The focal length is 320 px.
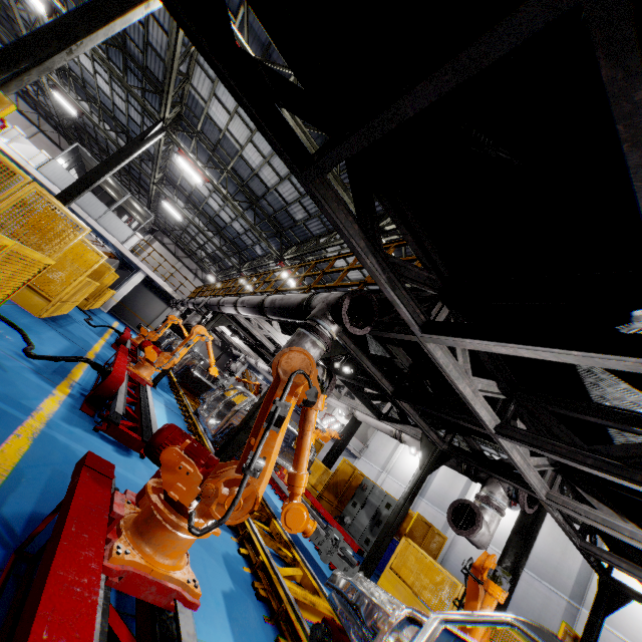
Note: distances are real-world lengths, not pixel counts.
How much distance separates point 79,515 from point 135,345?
565 inches

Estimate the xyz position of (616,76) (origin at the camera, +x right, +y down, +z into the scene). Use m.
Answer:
(1.03, -0.86, 1.12)

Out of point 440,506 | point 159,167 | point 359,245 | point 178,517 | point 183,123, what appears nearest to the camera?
point 178,517

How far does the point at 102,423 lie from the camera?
16.5 feet

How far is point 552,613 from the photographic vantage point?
17828 millimetres

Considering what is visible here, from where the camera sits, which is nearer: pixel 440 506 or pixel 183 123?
pixel 183 123

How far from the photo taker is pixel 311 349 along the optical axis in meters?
4.21

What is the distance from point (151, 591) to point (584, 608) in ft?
82.3

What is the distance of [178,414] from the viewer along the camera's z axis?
1001cm

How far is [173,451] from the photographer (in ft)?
8.00

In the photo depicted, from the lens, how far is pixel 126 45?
42.2 ft

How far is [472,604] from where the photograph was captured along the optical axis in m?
4.94

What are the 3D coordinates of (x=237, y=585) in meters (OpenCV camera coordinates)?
(-1.02, 3.21, 3.90)

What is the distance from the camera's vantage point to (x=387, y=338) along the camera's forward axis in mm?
5977

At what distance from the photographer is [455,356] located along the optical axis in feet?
12.7

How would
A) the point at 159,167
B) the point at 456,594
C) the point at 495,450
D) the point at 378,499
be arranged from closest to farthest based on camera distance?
1. the point at 456,594
2. the point at 378,499
3. the point at 159,167
4. the point at 495,450

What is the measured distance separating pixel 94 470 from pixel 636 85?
380cm

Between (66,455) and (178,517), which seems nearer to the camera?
(178,517)

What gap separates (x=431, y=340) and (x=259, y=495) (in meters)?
2.22

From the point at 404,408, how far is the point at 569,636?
6022mm

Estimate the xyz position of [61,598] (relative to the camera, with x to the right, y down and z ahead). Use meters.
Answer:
(-1.17, 1.25, 1.45)

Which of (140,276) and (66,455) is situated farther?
(140,276)

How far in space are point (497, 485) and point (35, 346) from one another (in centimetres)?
909
